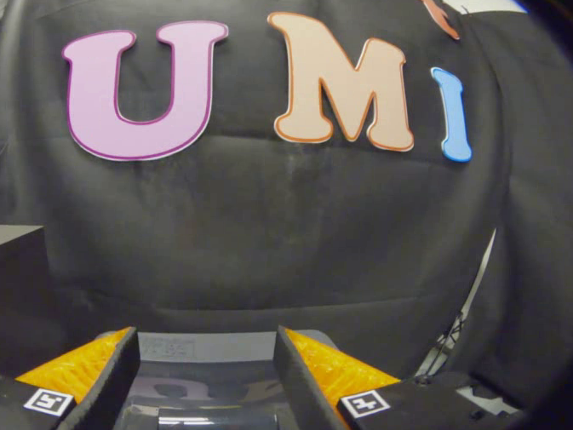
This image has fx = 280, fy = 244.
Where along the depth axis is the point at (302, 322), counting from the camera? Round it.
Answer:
around 0.58 m
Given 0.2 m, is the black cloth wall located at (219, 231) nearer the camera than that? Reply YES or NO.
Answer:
NO
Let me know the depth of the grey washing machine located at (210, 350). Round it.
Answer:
around 0.34 m
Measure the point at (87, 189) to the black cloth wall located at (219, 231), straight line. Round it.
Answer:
around 0.26 m
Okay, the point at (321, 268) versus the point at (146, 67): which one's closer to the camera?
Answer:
the point at (146, 67)
